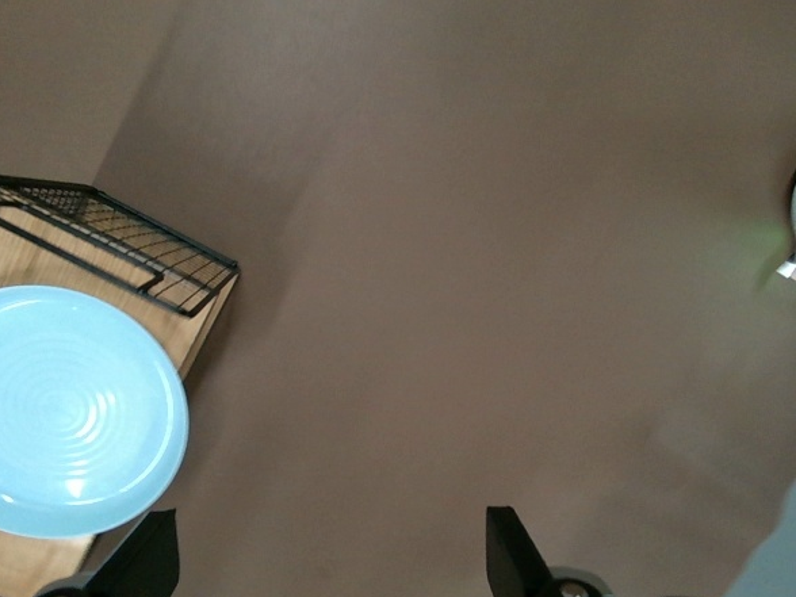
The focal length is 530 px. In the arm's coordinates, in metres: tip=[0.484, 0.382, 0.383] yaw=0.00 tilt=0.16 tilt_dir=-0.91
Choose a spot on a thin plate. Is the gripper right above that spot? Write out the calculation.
Thin plate: pixel (60, 410)
Where the gripper would land: (315, 295)
Error right in the image ≈ -0.178 m
Error up in the image ≈ -0.044 m
Image right, in the arm's axes = (cos(yaw), sin(yaw)) = (cos(0.00), sin(0.00)) = (1.000, 0.000)
Image up, in the arm's axes = (-sin(yaw), cos(yaw)) = (0.000, 1.000)
Move = error right × image right + error up × image up = -0.178 × (1.000, 0.000) + (-0.044) × (0.000, 1.000) = (-0.178, -0.044) m
Goal = tip + move = (0.484, 0.382) + (-0.178, -0.044) = (0.306, 0.338) m
Distance to move = √((-0.178)² + (-0.044)²) = 0.183 m
Lined up (within 0.02 m)? 0.183 ≥ 0.02, so no
